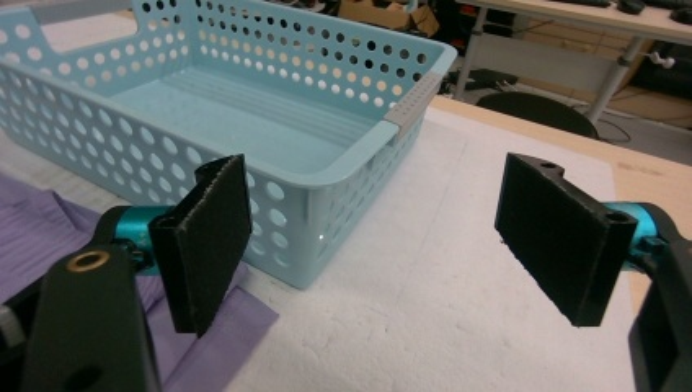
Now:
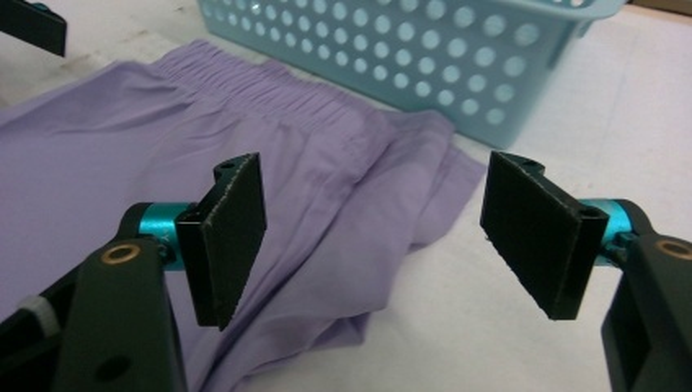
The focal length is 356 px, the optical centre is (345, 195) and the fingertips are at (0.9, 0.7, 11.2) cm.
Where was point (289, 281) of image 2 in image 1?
out of view
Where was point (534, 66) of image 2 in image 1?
[292, 219]
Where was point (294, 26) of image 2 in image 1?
[84, 151]
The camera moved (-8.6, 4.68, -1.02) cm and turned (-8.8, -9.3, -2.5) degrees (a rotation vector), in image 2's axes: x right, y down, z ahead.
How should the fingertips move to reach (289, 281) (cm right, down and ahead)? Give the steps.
Same point in image 1: out of view, so can't triangulate
Estimated depth ≈ 15.0 cm
Right of the camera = (x - centre x) · depth / focal length = (289 - 345) · 15.0 / 356 = -2.4 cm
Down from the camera = (y - centre y) · depth / focal length = (281 - 195) · 15.0 / 356 = 3.6 cm
From the fingertips = (right, down, depth) - fingertips = (-2.4, 3.6, 15.0) - (0.9, 0.7, 11.2) = (-3.3, 2.9, 3.8) cm
If I closed now, would that point be between the fingertips? no
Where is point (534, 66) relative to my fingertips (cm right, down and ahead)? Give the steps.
Same point in image 1: (292, 219)
Lens distortion: small
Without the rotation = (292, 219) rotated by (8.8, 9.3, 2.5) degrees = (350, 163)
Parallax in x = 350 - 534 = -184 px
Pixels from centre = 350 - 345 = 5 px
Depth = (focal length · move right - pixels from centre · move ahead) / parallax = (356 · (-8.6) - 5 · (-1.02)) / (-184) = (-3061.6 - (-5.1)) / (-184) = -3056.5 / (-184) = 16.6 cm
Right of the camera = (x - centre x) · depth / focal length = (534 - 345) · 16.6 / 356 = 8.8 cm
Down from the camera = (y - centre y) · depth / focal length = (66 - 195) · 16.6 / 356 = -6.0 cm
From the fingertips = (right, down, depth) - fingertips = (8.8, -6.0, 16.6) - (0.9, 0.7, 11.2) = (7.9, -6.7, 5.4) cm
If I closed now, would that point be between the fingertips? no
